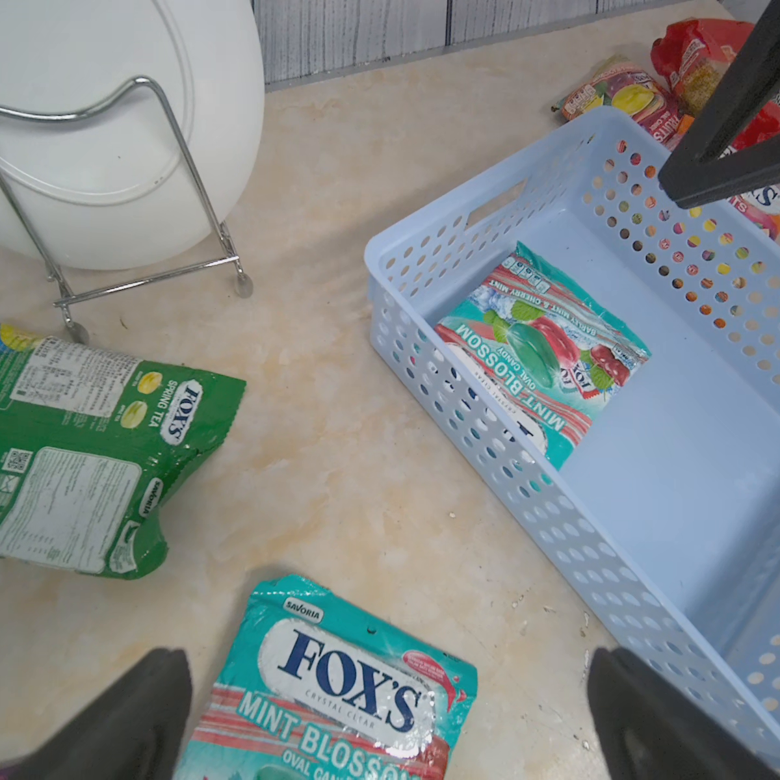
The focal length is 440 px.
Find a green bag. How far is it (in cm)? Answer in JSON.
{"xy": [30, 456], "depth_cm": 24.4}
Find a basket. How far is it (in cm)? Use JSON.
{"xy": [771, 480], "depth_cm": 32.4}
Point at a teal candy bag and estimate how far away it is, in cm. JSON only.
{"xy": [337, 700], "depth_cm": 22.7}
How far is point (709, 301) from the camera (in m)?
0.342
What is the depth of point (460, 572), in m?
0.273
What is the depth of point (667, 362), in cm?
34.9
